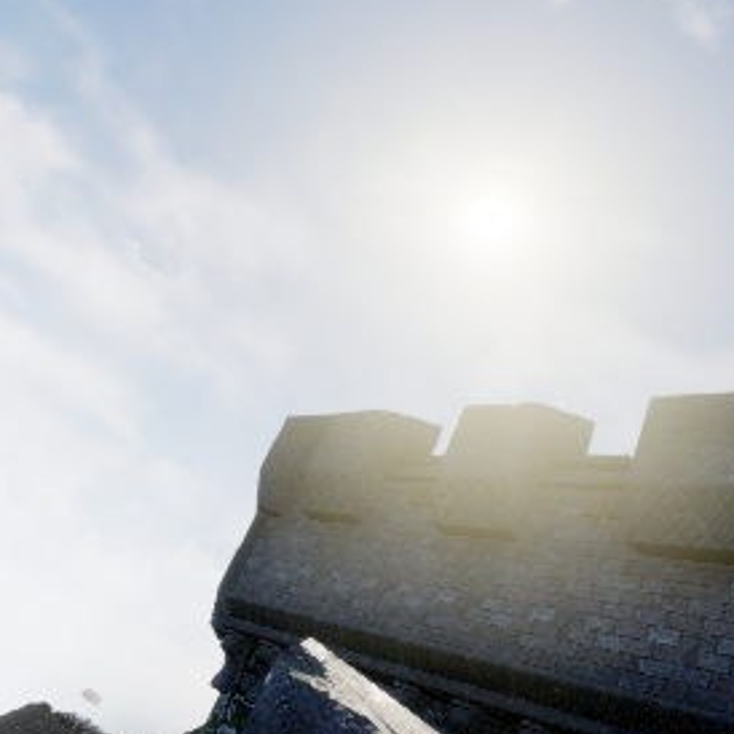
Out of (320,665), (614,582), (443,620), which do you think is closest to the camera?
(320,665)

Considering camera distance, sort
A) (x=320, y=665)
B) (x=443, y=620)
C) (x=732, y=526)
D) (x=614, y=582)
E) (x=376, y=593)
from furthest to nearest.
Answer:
(x=376, y=593) → (x=443, y=620) → (x=614, y=582) → (x=732, y=526) → (x=320, y=665)

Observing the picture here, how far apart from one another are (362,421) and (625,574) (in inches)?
212

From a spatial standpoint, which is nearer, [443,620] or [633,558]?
[633,558]

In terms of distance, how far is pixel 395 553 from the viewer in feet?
42.6

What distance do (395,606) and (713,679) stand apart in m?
4.44

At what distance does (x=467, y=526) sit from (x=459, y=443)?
48.3 inches

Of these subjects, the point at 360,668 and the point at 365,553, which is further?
the point at 365,553

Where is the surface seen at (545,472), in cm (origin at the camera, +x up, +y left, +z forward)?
(-130, -230, 1201)

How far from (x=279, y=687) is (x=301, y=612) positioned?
41.3 ft

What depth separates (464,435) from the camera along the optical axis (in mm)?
12679

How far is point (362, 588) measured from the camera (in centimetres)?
1299

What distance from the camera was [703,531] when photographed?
9586mm

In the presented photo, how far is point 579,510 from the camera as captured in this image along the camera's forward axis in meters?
11.3

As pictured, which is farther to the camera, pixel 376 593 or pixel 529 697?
pixel 376 593

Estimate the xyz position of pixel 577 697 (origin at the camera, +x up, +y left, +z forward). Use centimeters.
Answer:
(-336, -214, 986)

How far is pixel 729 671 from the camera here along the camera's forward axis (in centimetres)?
896

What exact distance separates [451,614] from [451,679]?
0.75 metres

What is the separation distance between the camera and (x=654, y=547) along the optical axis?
1000cm

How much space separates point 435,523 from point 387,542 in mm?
1125

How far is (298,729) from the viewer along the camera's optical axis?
4.00 feet

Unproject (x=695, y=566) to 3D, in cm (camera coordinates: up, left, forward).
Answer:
(-200, -340, 981)

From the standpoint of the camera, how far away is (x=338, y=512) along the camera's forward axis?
13939mm
